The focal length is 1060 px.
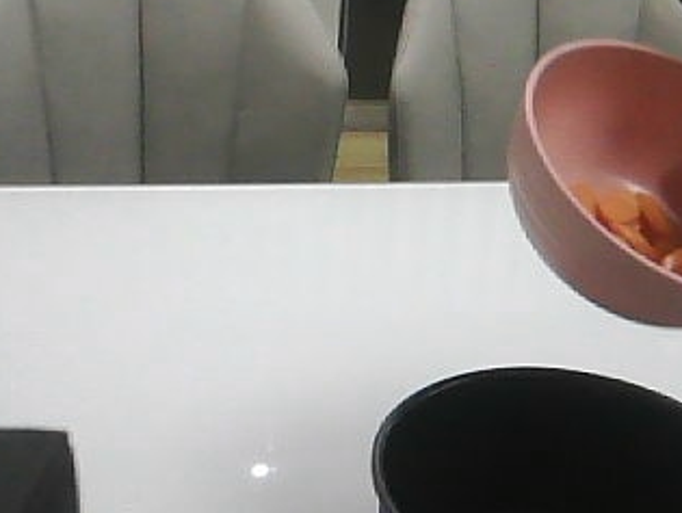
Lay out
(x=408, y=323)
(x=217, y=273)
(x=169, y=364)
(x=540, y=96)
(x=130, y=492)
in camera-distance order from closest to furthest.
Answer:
(x=540, y=96) < (x=130, y=492) < (x=169, y=364) < (x=408, y=323) < (x=217, y=273)

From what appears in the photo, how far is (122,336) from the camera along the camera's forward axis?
0.697 metres

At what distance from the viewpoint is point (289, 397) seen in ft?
2.098

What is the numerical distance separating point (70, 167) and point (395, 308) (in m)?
0.713

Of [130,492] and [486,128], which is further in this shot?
[486,128]

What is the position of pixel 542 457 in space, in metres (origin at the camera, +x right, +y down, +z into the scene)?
(0.099, 0.099, 0.518)

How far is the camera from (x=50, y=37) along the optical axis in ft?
4.268

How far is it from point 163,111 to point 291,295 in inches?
26.34

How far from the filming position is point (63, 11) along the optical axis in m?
1.306

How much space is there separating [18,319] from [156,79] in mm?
708

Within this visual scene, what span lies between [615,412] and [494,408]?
5.7 cm

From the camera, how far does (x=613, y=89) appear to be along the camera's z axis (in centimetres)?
45.2

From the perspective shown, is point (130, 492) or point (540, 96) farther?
point (130, 492)

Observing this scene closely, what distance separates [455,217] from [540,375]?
433mm

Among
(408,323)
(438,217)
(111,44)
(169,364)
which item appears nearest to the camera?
(169,364)

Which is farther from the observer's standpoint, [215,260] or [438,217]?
[438,217]

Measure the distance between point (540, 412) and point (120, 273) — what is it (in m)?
0.379

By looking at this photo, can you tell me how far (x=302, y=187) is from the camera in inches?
38.39

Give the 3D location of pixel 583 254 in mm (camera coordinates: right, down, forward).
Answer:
(87, -1, 379)

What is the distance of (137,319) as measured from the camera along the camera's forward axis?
2.362 ft

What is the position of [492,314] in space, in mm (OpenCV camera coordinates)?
(109, 42, 760)

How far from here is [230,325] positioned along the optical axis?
0.719 meters

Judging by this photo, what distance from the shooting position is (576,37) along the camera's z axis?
4.662 feet
